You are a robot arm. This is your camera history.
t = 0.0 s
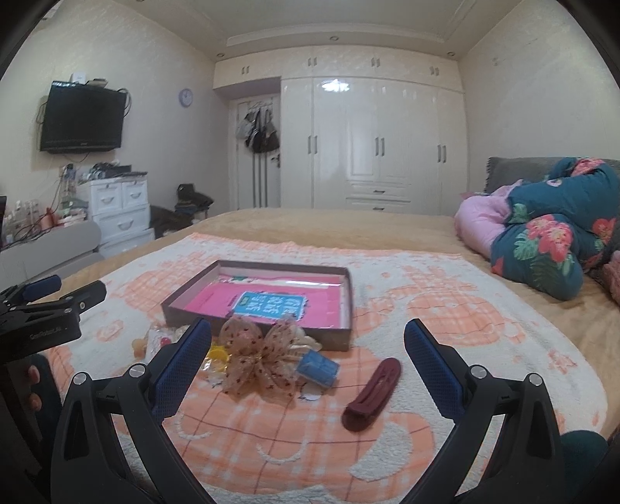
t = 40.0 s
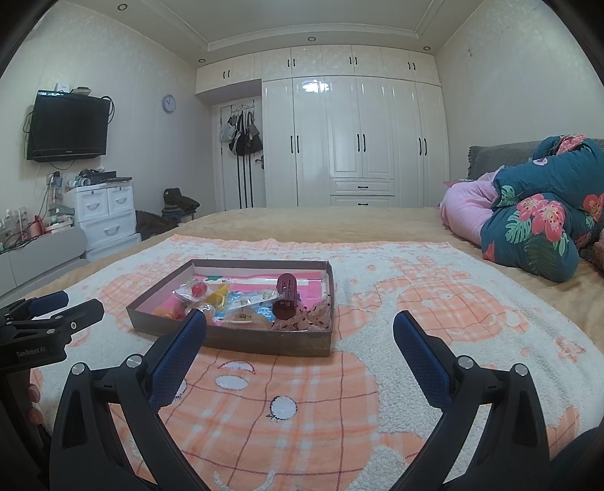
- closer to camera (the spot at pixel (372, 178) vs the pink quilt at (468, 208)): The pink quilt at (468, 208).
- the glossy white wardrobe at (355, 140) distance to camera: 2.51 metres.
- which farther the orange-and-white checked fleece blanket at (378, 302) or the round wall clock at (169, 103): The round wall clock.
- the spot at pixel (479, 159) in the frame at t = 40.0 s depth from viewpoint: 1.50 metres.
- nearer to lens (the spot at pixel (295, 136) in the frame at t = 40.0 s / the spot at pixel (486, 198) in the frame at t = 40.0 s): The spot at pixel (486, 198) in the frame at t = 40.0 s.
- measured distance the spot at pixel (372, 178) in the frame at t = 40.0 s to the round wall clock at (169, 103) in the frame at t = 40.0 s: 2.64 metres.
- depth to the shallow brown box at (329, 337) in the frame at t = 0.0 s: 0.30 metres.
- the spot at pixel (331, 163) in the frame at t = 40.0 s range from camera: 2.63 metres.
